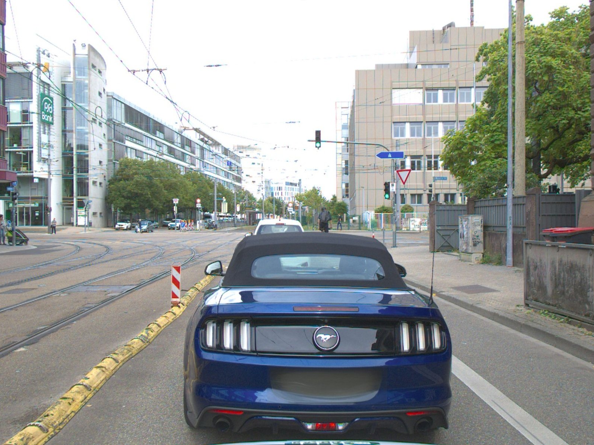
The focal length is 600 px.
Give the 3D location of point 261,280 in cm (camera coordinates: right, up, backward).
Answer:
(-25, -39, -428)

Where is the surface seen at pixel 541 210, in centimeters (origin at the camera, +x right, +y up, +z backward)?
(604, 28, -1480)

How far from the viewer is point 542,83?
24.5 metres

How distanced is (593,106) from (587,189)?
5.60ft

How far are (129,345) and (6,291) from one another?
706 centimetres

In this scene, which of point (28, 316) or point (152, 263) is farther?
point (152, 263)

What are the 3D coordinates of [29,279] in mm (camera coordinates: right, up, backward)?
(-6836, -1400, -15393)

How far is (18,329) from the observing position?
8.22m

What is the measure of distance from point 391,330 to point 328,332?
15.4 inches

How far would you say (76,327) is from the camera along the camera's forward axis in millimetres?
8410

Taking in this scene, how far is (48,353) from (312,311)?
14.7ft

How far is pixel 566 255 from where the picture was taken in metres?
8.43

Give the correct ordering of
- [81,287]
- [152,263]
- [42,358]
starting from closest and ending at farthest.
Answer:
[42,358]
[81,287]
[152,263]

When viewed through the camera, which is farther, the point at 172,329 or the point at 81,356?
the point at 172,329

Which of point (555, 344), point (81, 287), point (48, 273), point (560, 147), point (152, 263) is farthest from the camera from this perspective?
point (560, 147)

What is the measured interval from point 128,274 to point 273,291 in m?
13.2

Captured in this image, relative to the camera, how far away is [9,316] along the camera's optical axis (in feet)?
30.7

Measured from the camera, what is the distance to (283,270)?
5138 mm

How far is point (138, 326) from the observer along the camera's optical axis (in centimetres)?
846

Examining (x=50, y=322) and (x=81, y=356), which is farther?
(x=50, y=322)

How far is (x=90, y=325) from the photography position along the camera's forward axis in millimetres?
8625

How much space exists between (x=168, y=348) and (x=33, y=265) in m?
15.0

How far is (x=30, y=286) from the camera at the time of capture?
13.8 meters
